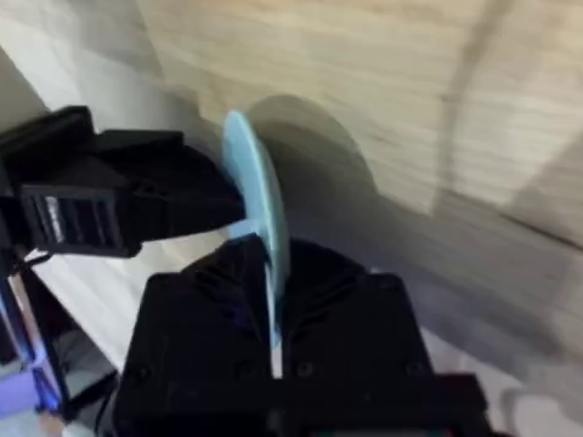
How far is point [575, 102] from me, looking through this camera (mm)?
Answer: It's about 130 millimeters away.
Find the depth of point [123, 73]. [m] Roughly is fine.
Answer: Its depth is about 0.30 meters.
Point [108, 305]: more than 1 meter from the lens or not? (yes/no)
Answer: No
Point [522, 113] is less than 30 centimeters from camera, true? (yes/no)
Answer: Yes
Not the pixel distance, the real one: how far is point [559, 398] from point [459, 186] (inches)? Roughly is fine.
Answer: It's about 3 inches.
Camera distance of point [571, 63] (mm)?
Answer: Close to 128 millimeters.
